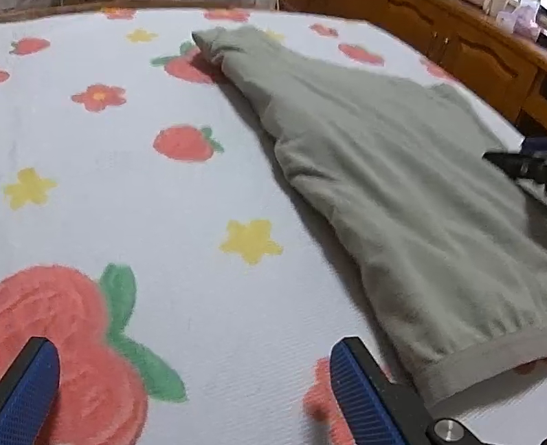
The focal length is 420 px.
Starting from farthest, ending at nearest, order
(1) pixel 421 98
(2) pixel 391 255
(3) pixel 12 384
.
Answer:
(1) pixel 421 98
(2) pixel 391 255
(3) pixel 12 384

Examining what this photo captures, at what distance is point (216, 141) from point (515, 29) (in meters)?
1.415

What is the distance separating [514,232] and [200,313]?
17.3 cm

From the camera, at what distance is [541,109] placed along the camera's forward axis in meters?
1.059

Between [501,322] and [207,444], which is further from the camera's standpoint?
[501,322]

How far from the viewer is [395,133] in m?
0.251

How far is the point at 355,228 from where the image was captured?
17.4cm

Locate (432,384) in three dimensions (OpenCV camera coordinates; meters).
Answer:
(0.057, 0.054, 0.134)

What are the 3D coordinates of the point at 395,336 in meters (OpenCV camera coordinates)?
(0.046, 0.040, 0.148)

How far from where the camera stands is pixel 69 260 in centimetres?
14.3

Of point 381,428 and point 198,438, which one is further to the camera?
point 198,438

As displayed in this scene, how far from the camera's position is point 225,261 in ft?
0.533

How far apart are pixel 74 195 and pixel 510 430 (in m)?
0.202

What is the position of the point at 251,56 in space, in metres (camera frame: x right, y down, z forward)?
(-0.011, -0.110, 0.269)

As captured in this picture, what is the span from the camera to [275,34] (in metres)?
0.366

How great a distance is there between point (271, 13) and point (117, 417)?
1.401 feet

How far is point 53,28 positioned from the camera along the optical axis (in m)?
0.301

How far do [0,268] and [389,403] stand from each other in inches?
5.31

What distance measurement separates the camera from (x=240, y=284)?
0.156 metres

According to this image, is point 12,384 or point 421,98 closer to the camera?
point 12,384

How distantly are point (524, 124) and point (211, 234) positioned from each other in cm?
133.2

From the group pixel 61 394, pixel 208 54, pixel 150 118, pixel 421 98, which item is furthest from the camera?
pixel 421 98

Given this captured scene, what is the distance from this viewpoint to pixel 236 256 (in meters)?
0.165
